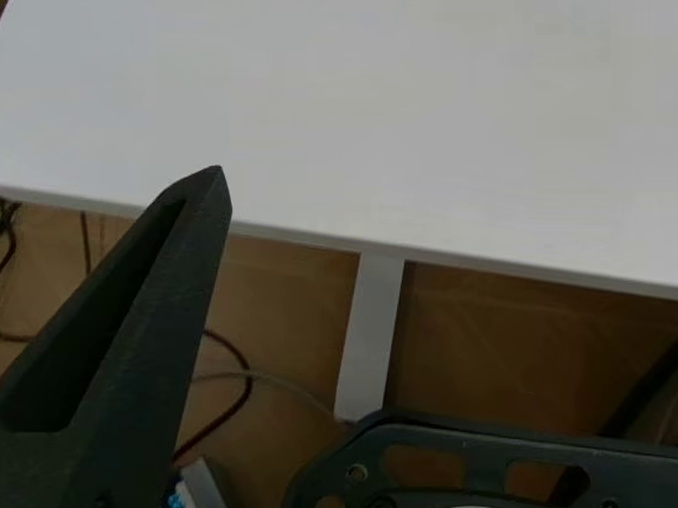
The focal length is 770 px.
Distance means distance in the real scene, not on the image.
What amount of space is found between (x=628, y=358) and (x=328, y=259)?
1.417ft

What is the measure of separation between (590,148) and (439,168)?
69 mm

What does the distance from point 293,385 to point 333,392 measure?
0.054 m

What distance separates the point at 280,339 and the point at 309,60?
73.7cm

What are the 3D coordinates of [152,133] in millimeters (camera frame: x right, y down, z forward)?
(-80, -53, 350)

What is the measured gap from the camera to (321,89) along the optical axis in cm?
34.9

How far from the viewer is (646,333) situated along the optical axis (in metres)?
0.987

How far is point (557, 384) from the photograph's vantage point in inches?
38.64

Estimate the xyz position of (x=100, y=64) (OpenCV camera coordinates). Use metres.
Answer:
(-0.105, -0.086, 0.363)

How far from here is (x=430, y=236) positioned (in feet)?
1.056

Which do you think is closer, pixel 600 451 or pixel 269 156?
pixel 600 451

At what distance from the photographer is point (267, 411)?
3.379ft

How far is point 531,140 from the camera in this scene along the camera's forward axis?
331 mm

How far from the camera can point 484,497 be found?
0.298 meters

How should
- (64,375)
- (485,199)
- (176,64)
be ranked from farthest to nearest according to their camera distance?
(176,64) → (485,199) → (64,375)

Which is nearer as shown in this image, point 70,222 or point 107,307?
point 107,307

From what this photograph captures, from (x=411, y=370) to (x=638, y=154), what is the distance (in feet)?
2.343

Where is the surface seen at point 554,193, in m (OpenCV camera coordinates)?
(0.094, -0.026, 0.322)

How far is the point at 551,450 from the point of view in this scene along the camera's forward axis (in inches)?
12.01

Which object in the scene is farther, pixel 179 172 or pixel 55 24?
pixel 55 24

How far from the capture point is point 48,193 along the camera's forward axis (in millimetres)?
348

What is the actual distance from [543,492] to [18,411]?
263 millimetres

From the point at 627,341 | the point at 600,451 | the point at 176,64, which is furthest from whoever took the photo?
the point at 627,341
